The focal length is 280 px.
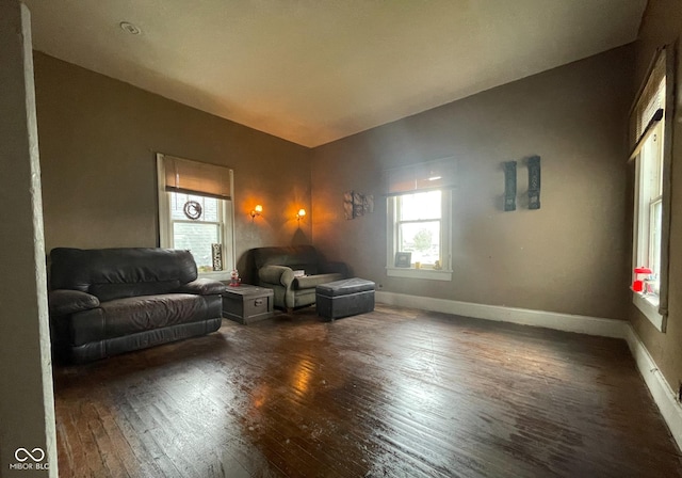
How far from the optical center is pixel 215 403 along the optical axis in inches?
75.2

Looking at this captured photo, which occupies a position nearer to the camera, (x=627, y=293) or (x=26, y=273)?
(x=26, y=273)

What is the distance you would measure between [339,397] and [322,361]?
626 millimetres

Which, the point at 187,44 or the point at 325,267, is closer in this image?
the point at 187,44

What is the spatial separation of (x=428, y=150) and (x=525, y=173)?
1405 millimetres

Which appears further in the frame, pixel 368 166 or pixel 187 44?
pixel 368 166

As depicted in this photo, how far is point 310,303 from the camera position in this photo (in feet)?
15.3

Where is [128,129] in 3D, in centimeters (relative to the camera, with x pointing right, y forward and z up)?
(-285, 380, 147)

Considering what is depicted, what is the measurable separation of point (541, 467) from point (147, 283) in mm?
4078

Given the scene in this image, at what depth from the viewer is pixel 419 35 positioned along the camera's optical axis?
112 inches

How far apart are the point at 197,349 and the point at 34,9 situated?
345 centimetres

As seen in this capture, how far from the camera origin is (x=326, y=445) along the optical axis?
1.52 metres

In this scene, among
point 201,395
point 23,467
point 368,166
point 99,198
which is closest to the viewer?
point 23,467

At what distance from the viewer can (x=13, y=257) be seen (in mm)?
608

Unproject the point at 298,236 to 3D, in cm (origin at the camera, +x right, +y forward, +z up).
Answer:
(-89, 600, 6)

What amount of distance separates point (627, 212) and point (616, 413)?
7.39ft

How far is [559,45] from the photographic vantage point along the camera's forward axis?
9.80 feet

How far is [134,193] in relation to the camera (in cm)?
386

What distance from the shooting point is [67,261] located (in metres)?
3.11

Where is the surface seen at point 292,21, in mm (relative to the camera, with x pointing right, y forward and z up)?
(-461, 2693, 2063)

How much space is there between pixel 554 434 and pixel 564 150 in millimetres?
3098

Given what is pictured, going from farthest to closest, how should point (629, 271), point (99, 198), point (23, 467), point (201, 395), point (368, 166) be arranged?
point (368, 166) → point (99, 198) → point (629, 271) → point (201, 395) → point (23, 467)

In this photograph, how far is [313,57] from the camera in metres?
3.20
